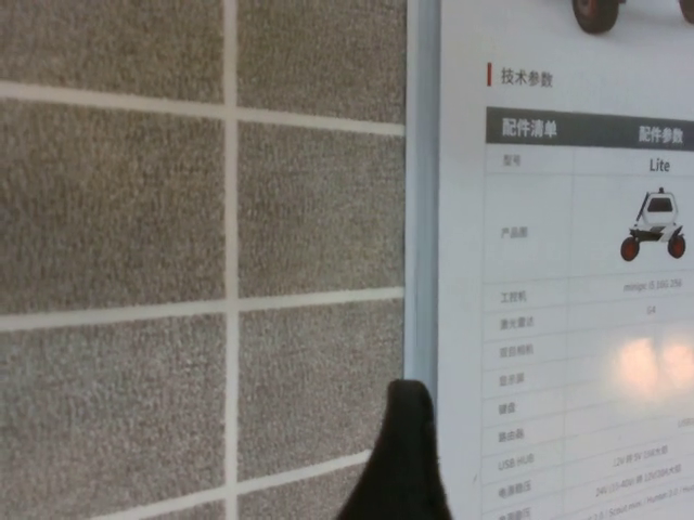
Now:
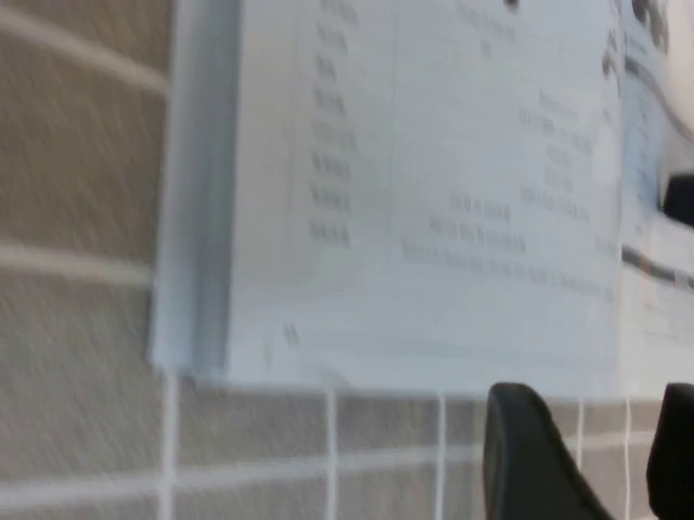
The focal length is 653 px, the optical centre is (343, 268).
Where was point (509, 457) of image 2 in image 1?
on the gripper
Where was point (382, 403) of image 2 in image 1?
out of view
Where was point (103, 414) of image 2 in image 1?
out of view
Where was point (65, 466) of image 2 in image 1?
out of view
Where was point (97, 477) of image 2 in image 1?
out of view
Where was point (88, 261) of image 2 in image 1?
out of view
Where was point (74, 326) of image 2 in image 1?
out of view
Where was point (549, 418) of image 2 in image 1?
on the gripper
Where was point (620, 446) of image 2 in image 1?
out of view
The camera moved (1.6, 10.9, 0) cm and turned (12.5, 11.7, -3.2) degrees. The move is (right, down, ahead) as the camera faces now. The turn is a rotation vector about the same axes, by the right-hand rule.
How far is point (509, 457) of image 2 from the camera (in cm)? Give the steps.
In image 1: it moves with the camera, so can't triangulate
Depth by eye ≈ 8.6 cm
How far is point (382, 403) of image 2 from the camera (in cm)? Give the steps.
In image 1: out of view, so can't triangulate
Depth by eye ≈ 22.4 cm
